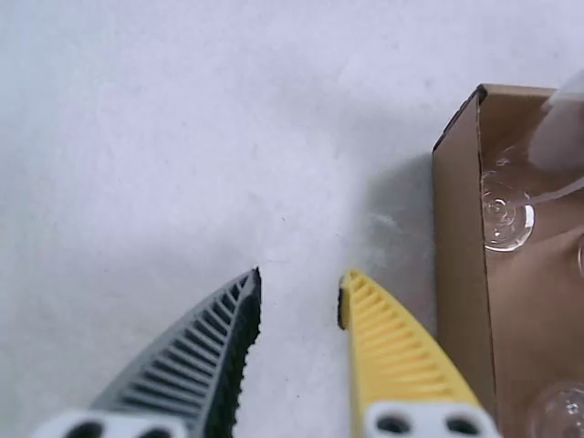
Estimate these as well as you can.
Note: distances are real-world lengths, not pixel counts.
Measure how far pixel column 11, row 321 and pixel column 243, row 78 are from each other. Best guess: 0.154m.
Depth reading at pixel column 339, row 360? Its depth is about 0.170m.
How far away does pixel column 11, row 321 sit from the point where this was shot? Close to 0.171m.
